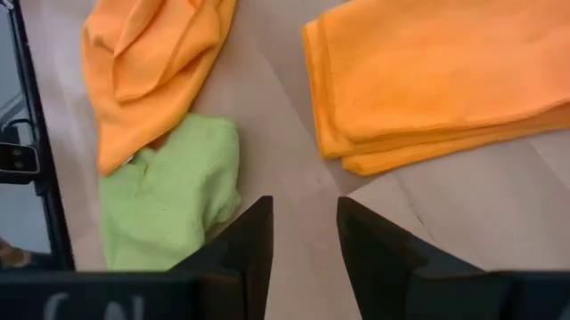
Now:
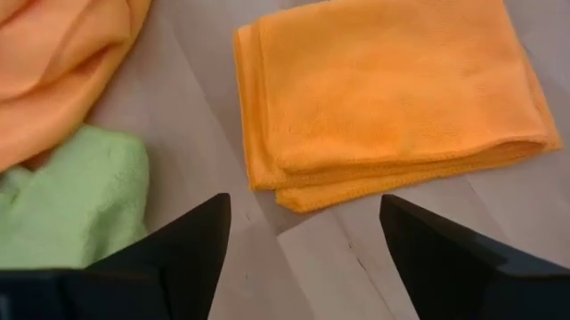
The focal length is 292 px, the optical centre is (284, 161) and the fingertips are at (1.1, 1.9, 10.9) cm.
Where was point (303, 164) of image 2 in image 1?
[366, 134]
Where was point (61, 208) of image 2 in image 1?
[177, 176]
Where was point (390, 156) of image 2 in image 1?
[446, 122]
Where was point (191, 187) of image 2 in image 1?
[271, 158]
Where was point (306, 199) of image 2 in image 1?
[370, 164]
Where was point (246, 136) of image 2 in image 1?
[316, 113]
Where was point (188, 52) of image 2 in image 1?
[265, 47]
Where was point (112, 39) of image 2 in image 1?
[207, 43]
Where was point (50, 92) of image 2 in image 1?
[165, 89]
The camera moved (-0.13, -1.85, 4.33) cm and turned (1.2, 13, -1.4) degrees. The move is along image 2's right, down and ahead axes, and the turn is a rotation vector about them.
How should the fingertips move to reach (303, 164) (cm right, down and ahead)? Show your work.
Match in image 1: (366, 134)
Lens distortion: small
With the camera's turn undone = (366, 134) rotated by (-1.2, -13, 1.4) degrees = (298, 142)
Shift in y = 142 − 164 = -22 px
Pixels from centre = 142 − 161 = -19 px
Depth = (focal length × move down − pixels from centre × move ahead) ÷ shift = (292 × (-1.85) − (-19) × 4.33) ÷ (-22) = (-540.2 − (-82.27)) ÷ (-22) = -457.93 ÷ (-22) = 20.8 cm
Right of the camera = (x − centre x) × depth ÷ focal length = (303 − 284) × 20.8 ÷ 292 = 1.4 cm
Down from the camera = (y − centre y) × depth ÷ focal length = (164 − 161) × 20.8 ÷ 292 = 0.2 cm
From the fingertips = (right, down, depth) − fingertips = (1.4, 0.2, 20.8) − (1.1, 1.9, 10.9) = (0.3, -1.7, 9.9) cm
Is that point where the fingertips would close? no
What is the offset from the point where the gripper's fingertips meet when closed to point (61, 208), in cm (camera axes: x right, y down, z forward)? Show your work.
Match in image 1: (177, 176)
Lens distortion: small, but there's too little parallax to triangulate reliably
Estimated depth ≈ 22.0 cm
Right of the camera ≈ -17.1 cm
Down from the camera ≈ 3.6 cm
From the fingertips = (right, down, depth) − fingertips = (-17.1, 3.6, 22.0) − (1.1, 1.9, 10.9) = (-18.2, 1.7, 11.1) cm
Is that point where the fingertips would close? no
